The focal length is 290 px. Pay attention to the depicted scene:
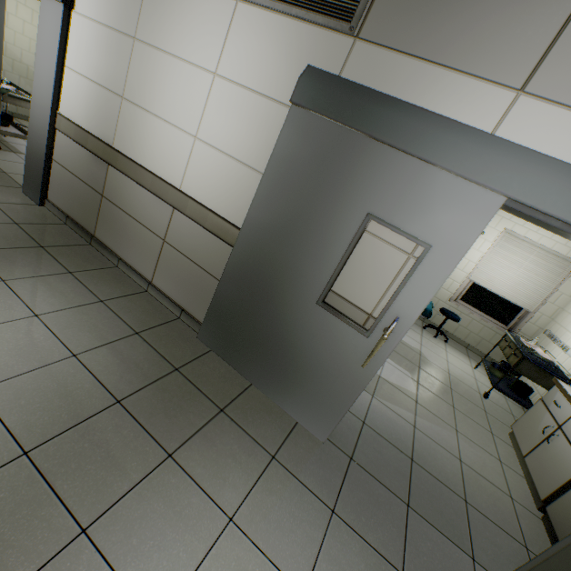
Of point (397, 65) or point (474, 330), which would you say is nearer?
point (397, 65)

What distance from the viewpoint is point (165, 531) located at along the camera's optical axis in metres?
1.45

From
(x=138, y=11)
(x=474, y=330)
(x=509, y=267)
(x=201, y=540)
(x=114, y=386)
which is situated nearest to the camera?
(x=201, y=540)

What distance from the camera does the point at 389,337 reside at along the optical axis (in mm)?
1984

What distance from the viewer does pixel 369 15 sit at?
70.0 inches

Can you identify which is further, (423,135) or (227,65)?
(227,65)

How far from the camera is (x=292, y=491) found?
1916 millimetres

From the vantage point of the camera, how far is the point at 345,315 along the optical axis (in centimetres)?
213

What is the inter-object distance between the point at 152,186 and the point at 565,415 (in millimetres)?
4861

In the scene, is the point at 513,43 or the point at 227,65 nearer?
the point at 513,43

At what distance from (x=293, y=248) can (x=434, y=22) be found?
1.55 metres

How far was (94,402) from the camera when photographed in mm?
1841

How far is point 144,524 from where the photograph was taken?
1.44 m

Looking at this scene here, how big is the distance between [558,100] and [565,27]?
329 mm

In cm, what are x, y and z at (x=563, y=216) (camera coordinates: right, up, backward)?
(139, 34, -146)

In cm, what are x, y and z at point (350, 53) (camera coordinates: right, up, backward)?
(42, 149, -186)

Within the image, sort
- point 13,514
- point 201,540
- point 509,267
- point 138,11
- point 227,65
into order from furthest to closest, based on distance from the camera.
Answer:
point 509,267 → point 138,11 → point 227,65 → point 201,540 → point 13,514

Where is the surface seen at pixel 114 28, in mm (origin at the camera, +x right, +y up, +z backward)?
(-1592, 2387, -2678)

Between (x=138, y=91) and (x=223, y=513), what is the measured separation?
3.40 meters

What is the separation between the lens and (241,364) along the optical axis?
2.59m

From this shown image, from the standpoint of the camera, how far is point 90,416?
1758 mm

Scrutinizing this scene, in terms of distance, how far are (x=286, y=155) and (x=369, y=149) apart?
0.58 m

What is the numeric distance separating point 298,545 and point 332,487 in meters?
0.48
